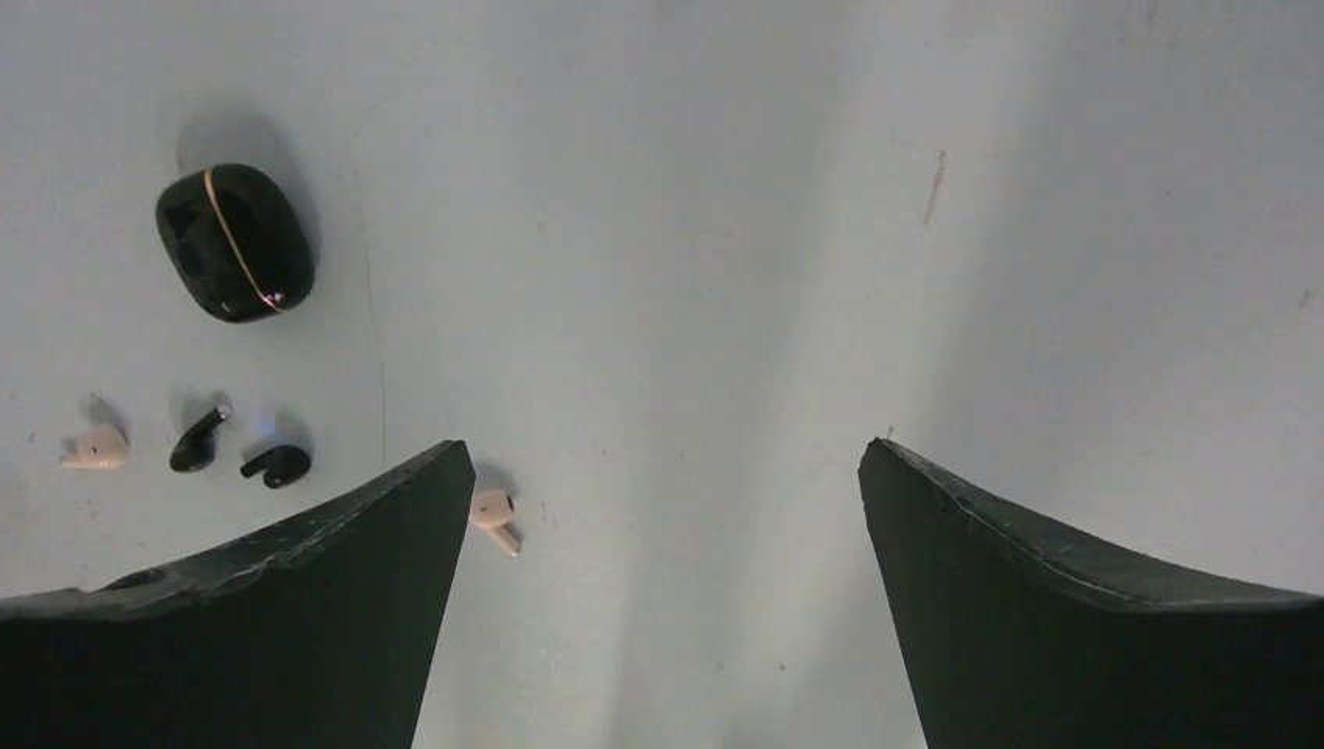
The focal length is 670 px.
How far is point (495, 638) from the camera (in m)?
0.30
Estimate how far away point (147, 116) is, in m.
0.24
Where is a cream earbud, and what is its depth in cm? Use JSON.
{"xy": [494, 506], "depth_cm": 27.3}
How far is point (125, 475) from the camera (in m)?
0.28
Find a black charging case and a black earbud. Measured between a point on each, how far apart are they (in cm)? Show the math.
Black charging case: pixel (227, 222), depth ~ 22.4 cm
Black earbud: pixel (195, 448), depth ~ 26.9 cm
Gap in the image plane ~ 9.2 cm
Depth gap = 26.9 - 22.4 = 4.5 cm
Distance = sqrt(gap in the image plane**2 + depth gap**2) = sqrt(9.2**2 + 4.5**2) = 10.2 cm
